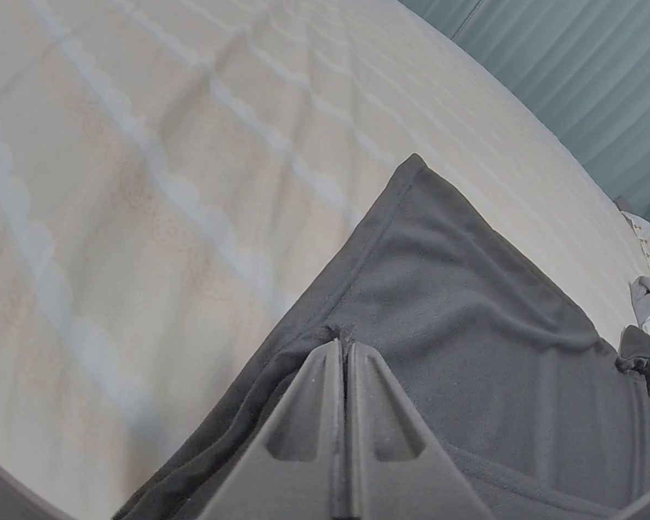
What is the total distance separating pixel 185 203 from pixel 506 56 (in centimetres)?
156.5

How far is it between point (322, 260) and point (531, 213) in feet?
1.079

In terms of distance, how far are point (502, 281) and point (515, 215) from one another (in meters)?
0.136

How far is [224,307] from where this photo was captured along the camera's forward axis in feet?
0.411

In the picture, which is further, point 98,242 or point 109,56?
point 109,56

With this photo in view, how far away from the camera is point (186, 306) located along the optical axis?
11.8 cm

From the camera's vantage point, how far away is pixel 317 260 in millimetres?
156

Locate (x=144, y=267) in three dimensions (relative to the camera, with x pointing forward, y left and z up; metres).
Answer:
(0.116, 0.079, -0.006)

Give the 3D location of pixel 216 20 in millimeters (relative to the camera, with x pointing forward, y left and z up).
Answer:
(223, 121, 244)

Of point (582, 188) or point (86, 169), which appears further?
point (582, 188)

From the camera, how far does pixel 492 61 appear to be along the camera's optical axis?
1.025 meters

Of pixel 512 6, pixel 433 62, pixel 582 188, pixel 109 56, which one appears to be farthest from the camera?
pixel 512 6

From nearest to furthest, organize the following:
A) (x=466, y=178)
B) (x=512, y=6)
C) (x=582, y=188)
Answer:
1. (x=466, y=178)
2. (x=582, y=188)
3. (x=512, y=6)

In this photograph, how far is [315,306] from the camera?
14.1 cm

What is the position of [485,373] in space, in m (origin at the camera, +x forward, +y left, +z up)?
(0.161, -0.099, -0.075)

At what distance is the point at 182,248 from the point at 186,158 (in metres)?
0.057

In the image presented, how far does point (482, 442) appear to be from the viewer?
0.447 feet

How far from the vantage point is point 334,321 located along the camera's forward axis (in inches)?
5.50

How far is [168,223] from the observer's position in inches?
5.04

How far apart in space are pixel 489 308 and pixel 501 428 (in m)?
0.080

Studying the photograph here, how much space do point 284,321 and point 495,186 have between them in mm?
309

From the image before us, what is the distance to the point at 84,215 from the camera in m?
0.108

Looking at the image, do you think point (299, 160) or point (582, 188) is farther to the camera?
point (582, 188)
